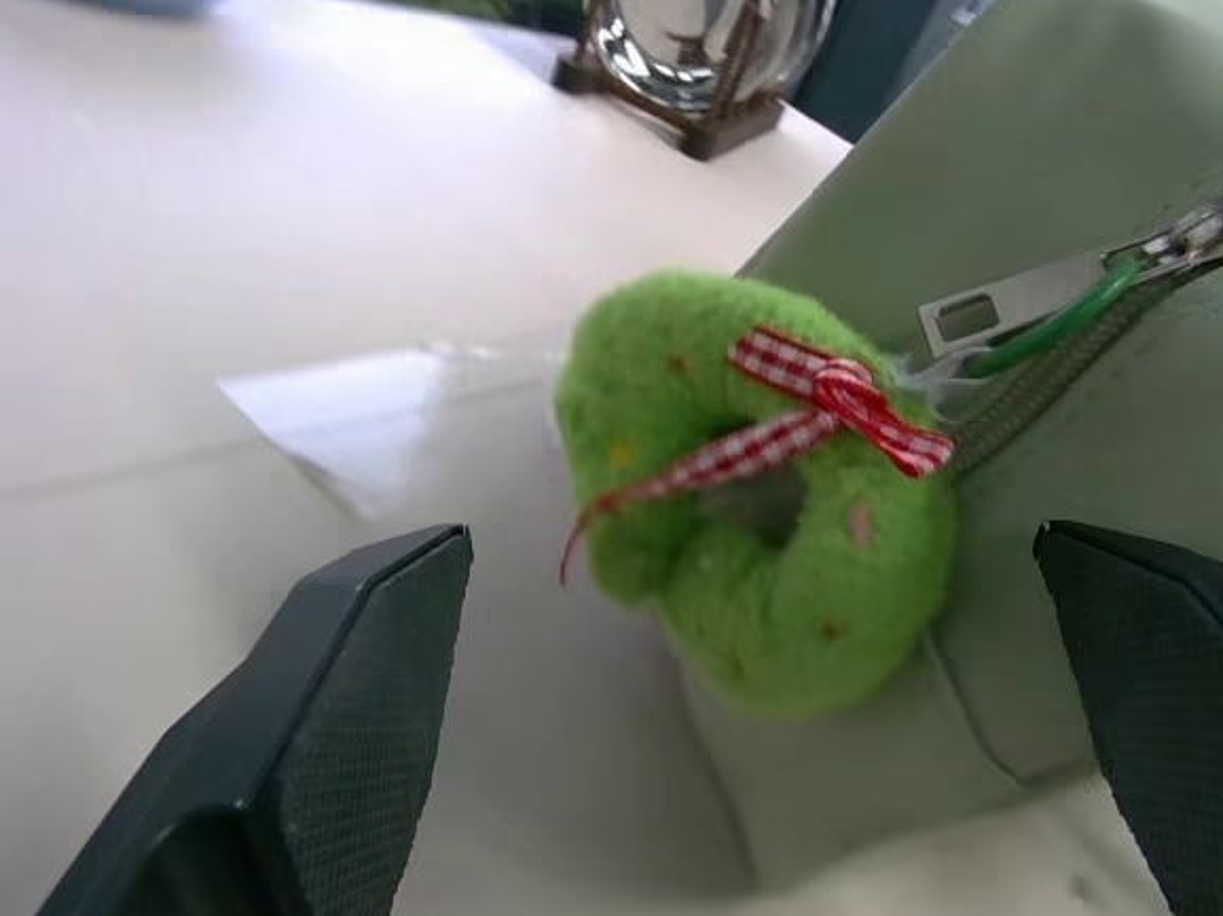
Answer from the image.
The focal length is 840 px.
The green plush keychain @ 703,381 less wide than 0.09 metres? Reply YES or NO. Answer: YES
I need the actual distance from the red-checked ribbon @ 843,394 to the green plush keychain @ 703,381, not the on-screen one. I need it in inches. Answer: approx. 0.8 inches
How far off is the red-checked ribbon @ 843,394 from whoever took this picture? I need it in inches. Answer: approx. 4.2 inches
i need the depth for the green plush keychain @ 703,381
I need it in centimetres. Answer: approx. 11.7 centimetres
